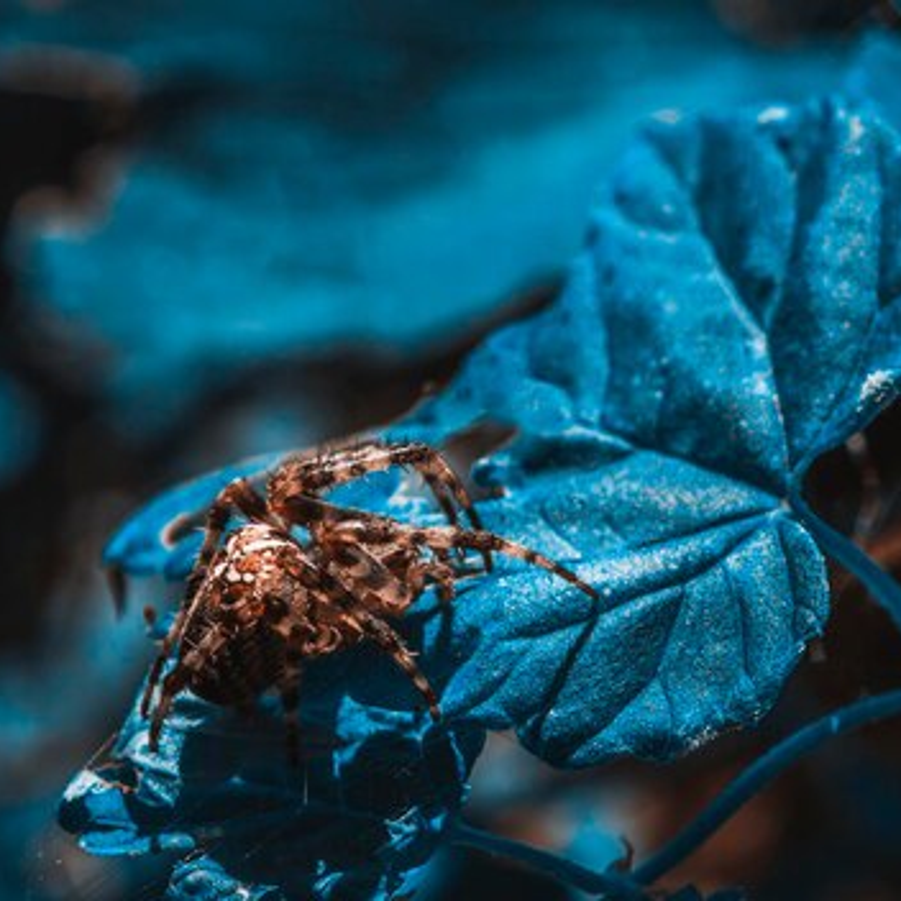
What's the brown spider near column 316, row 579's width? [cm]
1.5

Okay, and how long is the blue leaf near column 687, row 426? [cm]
3.5

